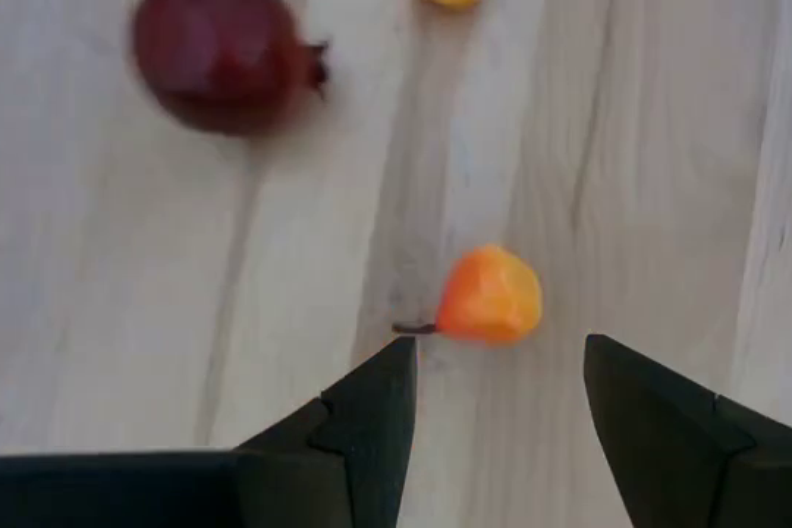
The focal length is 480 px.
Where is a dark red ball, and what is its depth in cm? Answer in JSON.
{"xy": [223, 62], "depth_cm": 12.4}
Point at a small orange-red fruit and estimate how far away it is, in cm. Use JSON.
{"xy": [487, 298], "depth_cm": 14.8}
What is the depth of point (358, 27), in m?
0.169
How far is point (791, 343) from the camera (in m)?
0.178
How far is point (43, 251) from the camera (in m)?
0.155
